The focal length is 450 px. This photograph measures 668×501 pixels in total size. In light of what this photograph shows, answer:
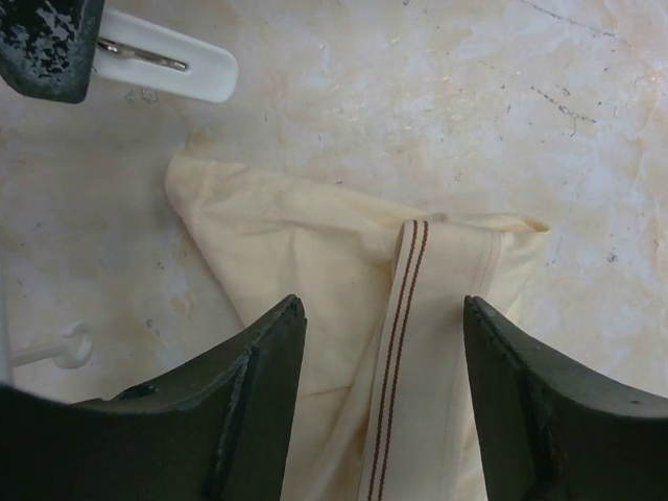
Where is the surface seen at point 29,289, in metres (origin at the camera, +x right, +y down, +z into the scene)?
(-0.113, 0.015, 0.182)

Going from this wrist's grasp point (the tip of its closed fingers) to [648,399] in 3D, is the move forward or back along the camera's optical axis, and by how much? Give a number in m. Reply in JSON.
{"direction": "back", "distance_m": 0.083}

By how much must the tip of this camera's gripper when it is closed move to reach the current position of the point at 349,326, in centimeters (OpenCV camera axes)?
(-1.1, 0.8, 1.6)

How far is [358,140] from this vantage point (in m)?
0.183

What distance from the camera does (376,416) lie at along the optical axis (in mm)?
148

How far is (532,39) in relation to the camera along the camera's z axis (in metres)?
0.184

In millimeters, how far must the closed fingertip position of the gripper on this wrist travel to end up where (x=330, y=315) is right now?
25

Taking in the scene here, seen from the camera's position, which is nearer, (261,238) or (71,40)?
(71,40)

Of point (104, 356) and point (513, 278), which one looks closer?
point (513, 278)

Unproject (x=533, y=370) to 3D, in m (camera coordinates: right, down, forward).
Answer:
(0.039, 0.023, 0.083)

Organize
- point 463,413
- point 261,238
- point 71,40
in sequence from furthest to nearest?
point 261,238 > point 463,413 > point 71,40

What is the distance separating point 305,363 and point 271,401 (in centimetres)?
6.0

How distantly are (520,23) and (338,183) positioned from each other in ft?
0.344

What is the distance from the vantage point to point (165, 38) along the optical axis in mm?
111

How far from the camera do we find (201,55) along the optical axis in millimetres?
118

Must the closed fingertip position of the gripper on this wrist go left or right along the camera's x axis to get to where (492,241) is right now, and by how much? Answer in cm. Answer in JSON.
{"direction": "right", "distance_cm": 3.6}

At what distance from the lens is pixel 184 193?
0.178 m

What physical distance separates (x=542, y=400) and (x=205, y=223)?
136 millimetres

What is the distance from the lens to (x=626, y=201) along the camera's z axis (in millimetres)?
181

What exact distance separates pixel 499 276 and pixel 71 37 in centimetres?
13.2

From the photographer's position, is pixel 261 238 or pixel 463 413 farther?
pixel 261 238

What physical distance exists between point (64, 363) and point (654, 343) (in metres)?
0.239

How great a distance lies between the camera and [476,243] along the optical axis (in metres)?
0.146

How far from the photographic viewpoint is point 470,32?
7.26 inches

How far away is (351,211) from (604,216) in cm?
11.0

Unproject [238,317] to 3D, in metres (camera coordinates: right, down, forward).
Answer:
(-0.036, 0.026, 0.180)

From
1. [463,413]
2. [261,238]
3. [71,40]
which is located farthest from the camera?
[261,238]
